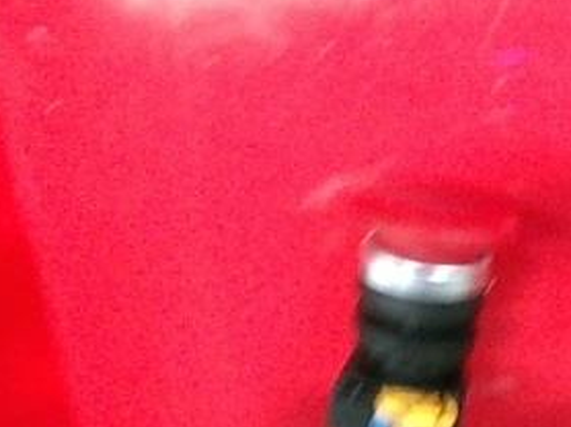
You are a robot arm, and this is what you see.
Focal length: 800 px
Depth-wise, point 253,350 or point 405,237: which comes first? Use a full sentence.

Of point 253,350 and point 405,237, the one in front from the camera's view is point 405,237.

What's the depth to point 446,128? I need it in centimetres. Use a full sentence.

In this image, the depth of point 446,128 is roughly 18.8 cm.

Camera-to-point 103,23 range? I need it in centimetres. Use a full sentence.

The estimated depth of point 103,23 from the camera is 20.8 cm.

